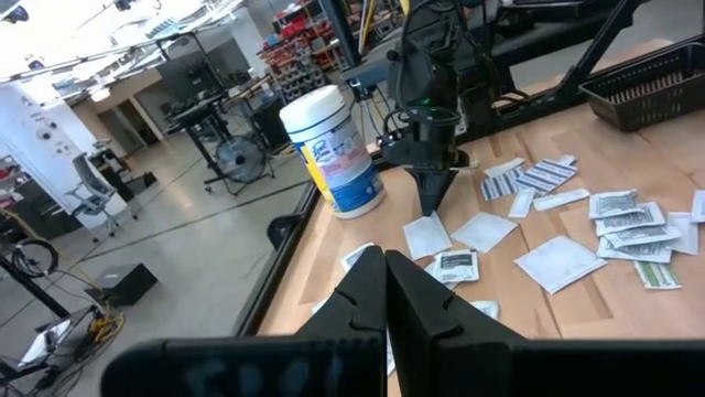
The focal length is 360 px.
1. For the log: distance between the spot at pixel 359,315 and the spot at pixel 209,203? (in feet)
13.9
2. Farther one, the spot at pixel 499,57 or the spot at pixel 260,106?
spot at pixel 260,106
3. Is the spot at pixel 359,315 located more distant from the camera compared to the spot at pixel 232,124? Yes or no?
no
4. Distance of the spot at pixel 209,203 from the lens? (in feet)
13.0
5. What is the distance between the camera and the spot at pixel 30,120? (in feet)
13.6
